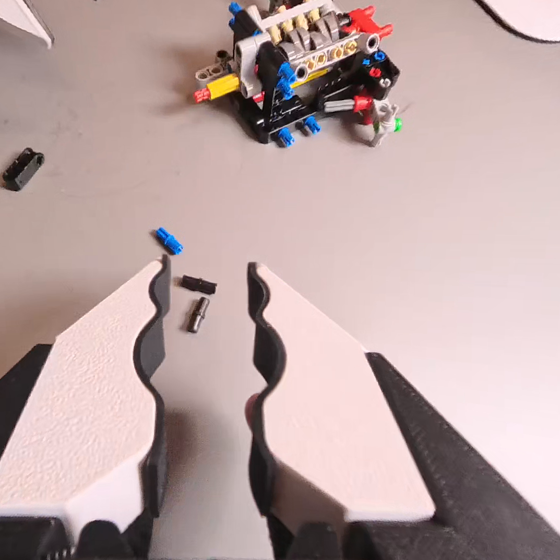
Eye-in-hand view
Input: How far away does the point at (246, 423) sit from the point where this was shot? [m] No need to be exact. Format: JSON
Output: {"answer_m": 0.17}
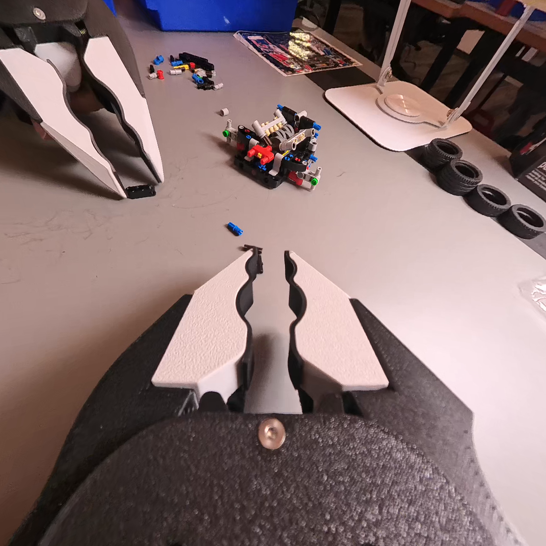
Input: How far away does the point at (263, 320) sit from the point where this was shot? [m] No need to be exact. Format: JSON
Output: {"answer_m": 0.17}
